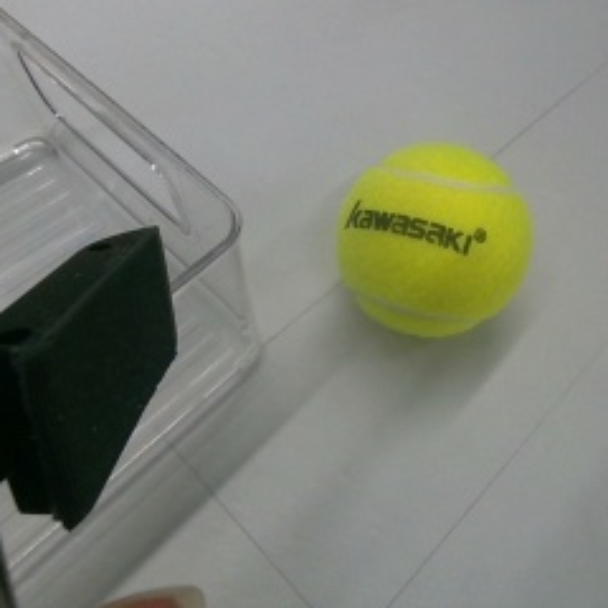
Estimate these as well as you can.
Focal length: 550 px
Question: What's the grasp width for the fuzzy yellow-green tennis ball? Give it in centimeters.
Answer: approximately 6.2 cm

